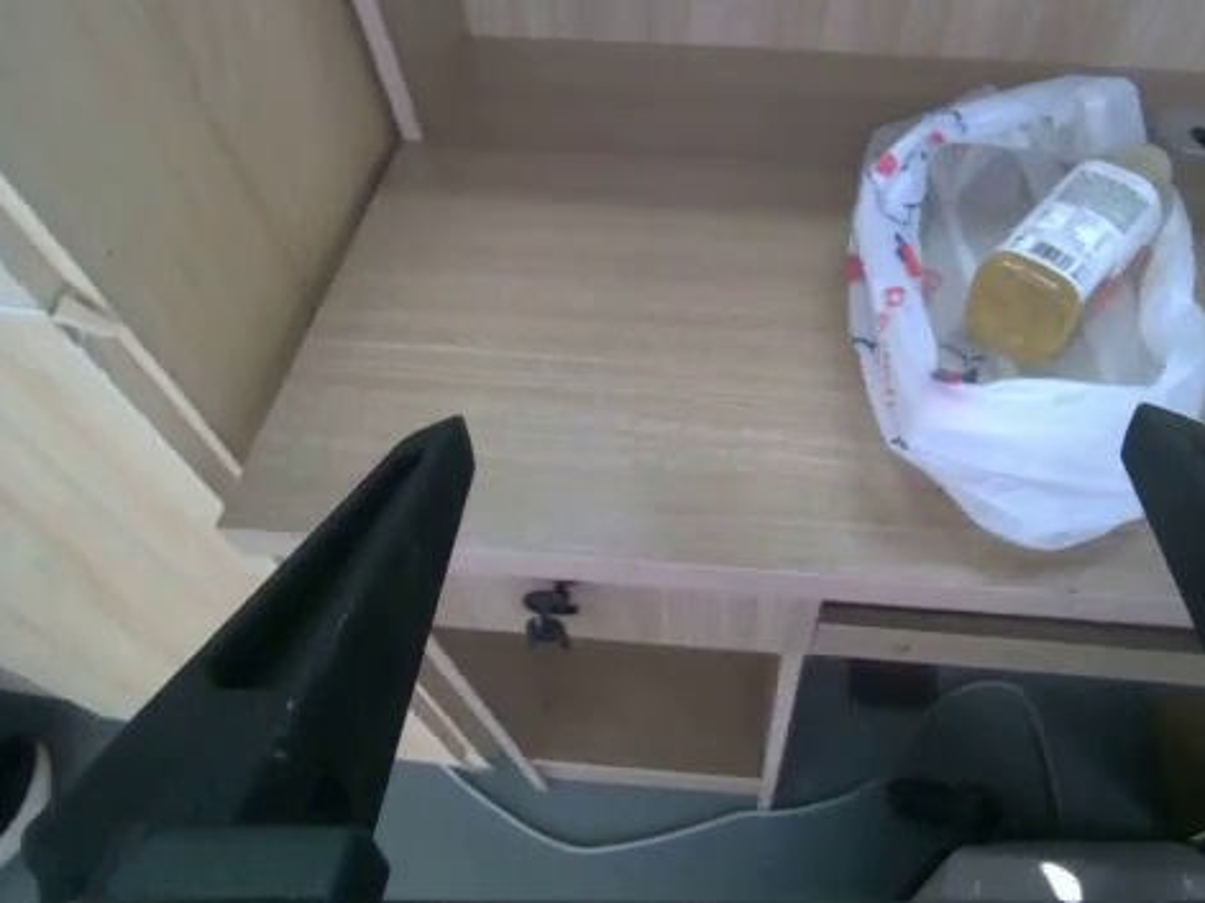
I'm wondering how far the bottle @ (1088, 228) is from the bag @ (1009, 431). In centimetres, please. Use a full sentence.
Measured in 3D, the distance from the bag @ (1009, 431) to the bottle @ (1088, 228) is 17.8 cm.
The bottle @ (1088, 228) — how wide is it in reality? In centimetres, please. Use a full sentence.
The bottle @ (1088, 228) is roughly 5.7 cm across.
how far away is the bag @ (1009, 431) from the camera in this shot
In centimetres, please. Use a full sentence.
From where the picture was taken, the bag @ (1009, 431) is about 38.4 cm away.
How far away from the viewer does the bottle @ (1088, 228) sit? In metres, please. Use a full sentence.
The distance between the lens and the bottle @ (1088, 228) is 0.485 m.
